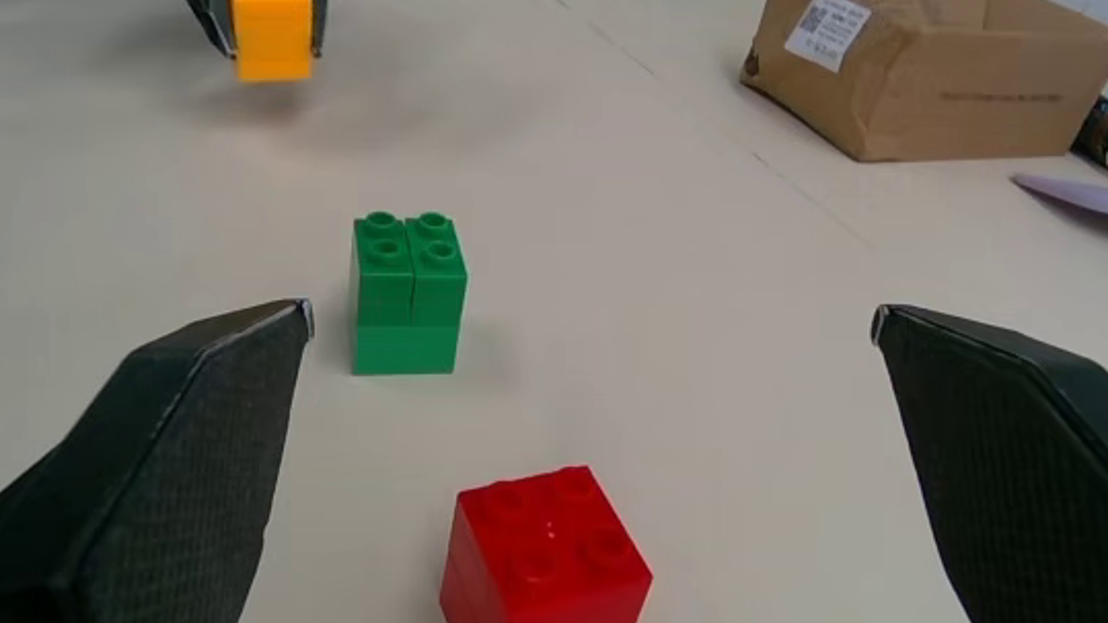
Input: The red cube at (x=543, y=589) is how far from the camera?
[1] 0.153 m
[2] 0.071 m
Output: 1
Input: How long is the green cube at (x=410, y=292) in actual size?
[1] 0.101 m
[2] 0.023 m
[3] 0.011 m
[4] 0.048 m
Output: 4
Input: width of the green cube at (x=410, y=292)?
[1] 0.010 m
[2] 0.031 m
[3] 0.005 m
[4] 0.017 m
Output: 2
